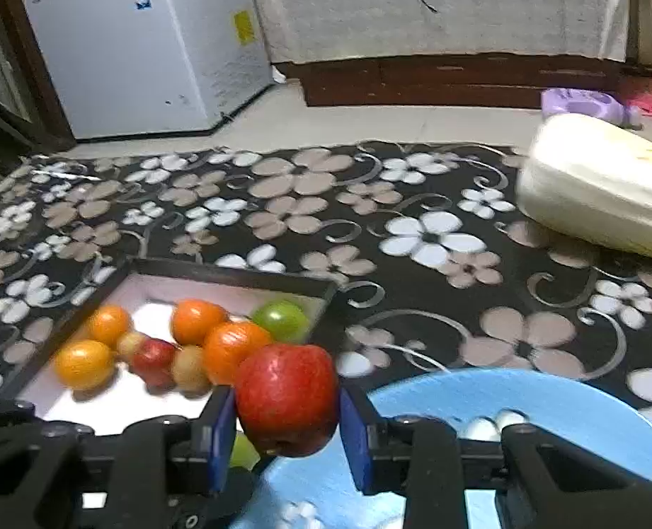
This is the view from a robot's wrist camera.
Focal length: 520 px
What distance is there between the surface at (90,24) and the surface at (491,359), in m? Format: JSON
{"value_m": 2.053}
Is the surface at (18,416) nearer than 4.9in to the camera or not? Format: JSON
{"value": false}
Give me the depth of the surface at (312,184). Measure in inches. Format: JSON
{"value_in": 19.7}
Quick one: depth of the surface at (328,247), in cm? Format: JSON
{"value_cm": 41.5}
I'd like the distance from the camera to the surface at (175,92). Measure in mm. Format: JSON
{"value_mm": 1859}
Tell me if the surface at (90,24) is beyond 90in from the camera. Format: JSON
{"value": false}
